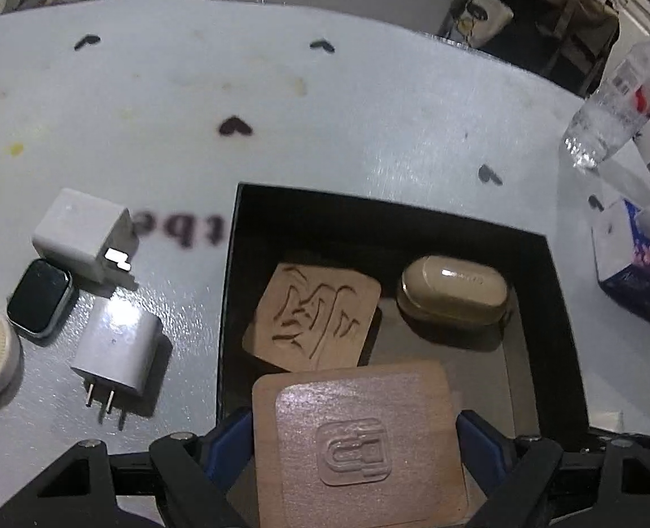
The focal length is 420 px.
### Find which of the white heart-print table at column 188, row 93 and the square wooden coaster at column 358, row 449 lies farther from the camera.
The white heart-print table

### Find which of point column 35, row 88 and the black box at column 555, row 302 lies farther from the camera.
Point column 35, row 88

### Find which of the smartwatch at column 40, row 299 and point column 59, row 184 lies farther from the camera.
Point column 59, row 184

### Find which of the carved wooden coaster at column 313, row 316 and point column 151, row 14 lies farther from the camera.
Point column 151, row 14

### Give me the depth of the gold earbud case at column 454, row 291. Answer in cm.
Approximately 24 cm

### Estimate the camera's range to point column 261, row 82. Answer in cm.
Approximately 36 cm

